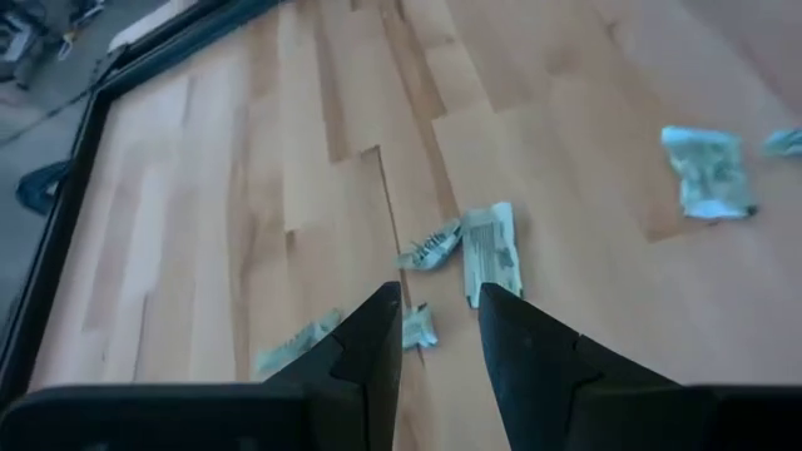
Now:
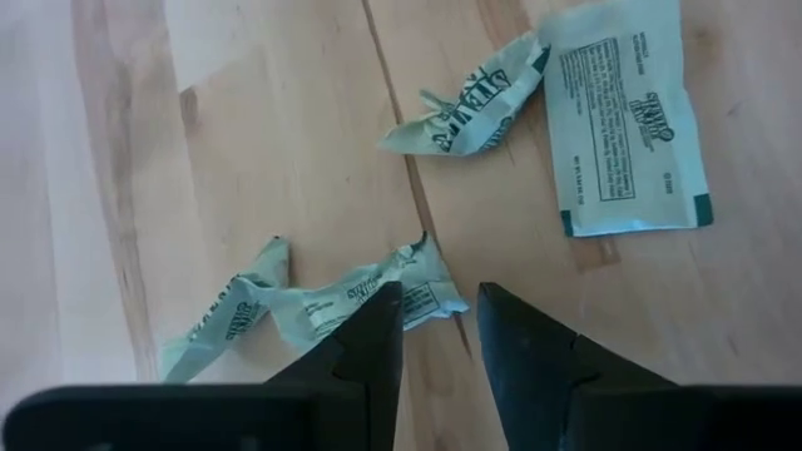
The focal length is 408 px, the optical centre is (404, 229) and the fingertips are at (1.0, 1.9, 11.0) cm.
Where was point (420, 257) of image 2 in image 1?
[421, 312]
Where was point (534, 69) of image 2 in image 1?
[454, 234]
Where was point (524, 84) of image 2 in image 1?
[451, 240]
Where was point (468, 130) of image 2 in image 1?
[427, 258]
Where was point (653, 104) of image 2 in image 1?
[506, 251]
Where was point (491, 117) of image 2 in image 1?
[437, 253]
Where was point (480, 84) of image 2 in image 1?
[433, 239]
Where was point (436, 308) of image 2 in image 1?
[421, 337]
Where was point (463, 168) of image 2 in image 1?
[424, 276]
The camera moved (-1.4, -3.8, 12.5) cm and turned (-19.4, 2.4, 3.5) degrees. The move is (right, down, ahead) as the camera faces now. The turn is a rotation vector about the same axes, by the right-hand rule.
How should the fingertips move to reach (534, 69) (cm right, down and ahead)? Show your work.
Same point in image 1: (454, 234)
Lens distortion: small
Without the rotation = (454, 234) rotated by (19.4, -2.4, -3.5) degrees = (435, 88)
Shift in x = 435 - 534 = -99 px
Pixels from centre = 435 - 404 = 31 px
Depth = (focal length × move right - pixels from centre × move ahead) / shift = (408 × (-1.4) - 31 × 12.5) / (-99) = (-571.2 - 387.5) / (-99) = -958.7 / (-99) = 9.7 cm
Right of the camera = (x - centre x) × depth / focal length = (534 - 404) × 9.7 / 408 = 3.1 cm
Down from the camera = (y - centre y) × depth / focal length = (69 - 229) × 9.7 / 408 = -3.8 cm
From the fingertips = (right, down, depth) - fingertips = (3.1, -3.8, 9.7) - (1.0, 1.9, 11.0) = (2.1, -5.7, -1.3) cm
Would the fingertips close on that exact spot? no
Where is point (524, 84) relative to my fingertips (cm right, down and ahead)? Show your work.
Same point in image 1: (451, 240)
Lens distortion: small
Without the rotation = (451, 240) rotated by (19.4, -2.4, -3.5) degrees = (432, 95)
Shift in x = 432 - 524 = -92 px
Pixels from centre = 432 - 404 = 28 px
Depth = (focal length × move right - pixels from centre × move ahead) / shift = (408 × (-1.4) - 28 × 12.5) / (-92) = (-571.2 - 350) / (-92) = -921.2 / (-92) = 10.0 cm
Right of the camera = (x - centre x) × depth / focal length = (524 - 404) × 10.0 / 408 = 2.9 cm
Down from the camera = (y - centre y) × depth / focal length = (84 - 229) × 10.0 / 408 = -3.6 cm
From the fingertips = (right, down, depth) - fingertips = (2.9, -3.6, 10.0) - (1.0, 1.9, 11.0) = (1.9, -5.5, -1.0) cm
Would the fingertips close on that exact spot? no
